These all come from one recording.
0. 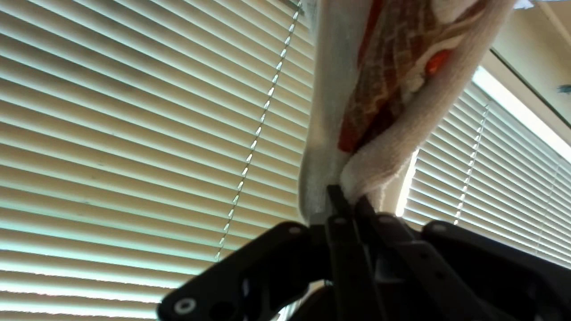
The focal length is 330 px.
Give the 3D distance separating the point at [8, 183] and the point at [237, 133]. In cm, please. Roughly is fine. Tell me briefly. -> About 25cm.
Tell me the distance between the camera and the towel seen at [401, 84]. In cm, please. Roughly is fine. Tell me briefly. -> Estimated at 13cm.
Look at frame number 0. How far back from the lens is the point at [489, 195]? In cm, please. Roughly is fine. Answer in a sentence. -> That's 79cm.
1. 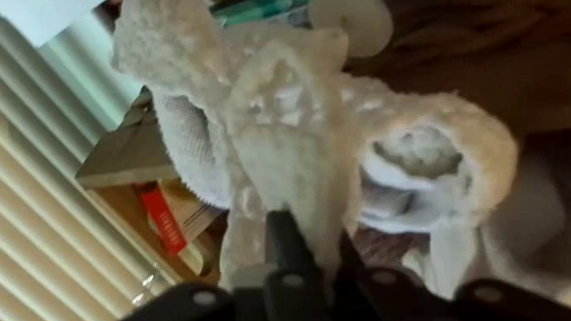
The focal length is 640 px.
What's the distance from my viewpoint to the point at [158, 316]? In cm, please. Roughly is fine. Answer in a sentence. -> I'd say 11cm.
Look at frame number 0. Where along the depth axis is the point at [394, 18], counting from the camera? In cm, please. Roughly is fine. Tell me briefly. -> 12cm from the camera.
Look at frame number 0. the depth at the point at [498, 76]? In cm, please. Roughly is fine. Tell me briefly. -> Estimated at 68cm.
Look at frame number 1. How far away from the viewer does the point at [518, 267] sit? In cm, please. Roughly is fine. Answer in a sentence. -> It's 25cm away.
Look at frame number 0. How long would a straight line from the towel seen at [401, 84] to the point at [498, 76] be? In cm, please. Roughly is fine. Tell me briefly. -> Best guess: 69cm.
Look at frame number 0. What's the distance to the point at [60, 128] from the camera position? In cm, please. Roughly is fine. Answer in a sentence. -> It's roughly 34cm from the lens.
